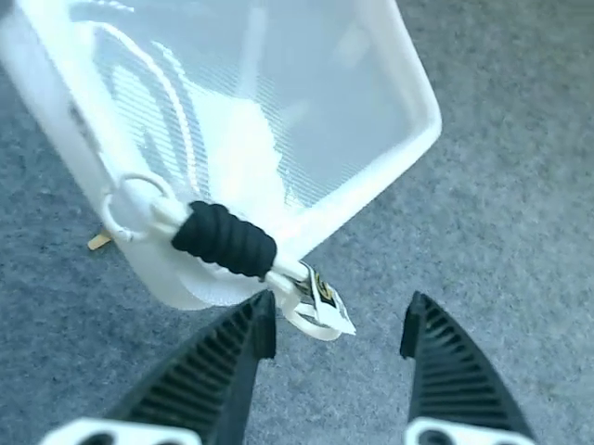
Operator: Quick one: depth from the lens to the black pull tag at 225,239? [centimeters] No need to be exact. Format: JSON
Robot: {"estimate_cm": 13}
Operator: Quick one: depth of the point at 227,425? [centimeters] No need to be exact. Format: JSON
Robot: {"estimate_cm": 9}
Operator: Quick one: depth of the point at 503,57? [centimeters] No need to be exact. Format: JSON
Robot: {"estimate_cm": 31}
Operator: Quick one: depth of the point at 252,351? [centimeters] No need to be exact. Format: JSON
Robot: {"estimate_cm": 11}
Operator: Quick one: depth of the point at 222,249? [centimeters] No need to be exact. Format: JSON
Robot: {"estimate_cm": 13}
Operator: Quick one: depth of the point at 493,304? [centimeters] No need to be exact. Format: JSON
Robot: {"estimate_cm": 26}
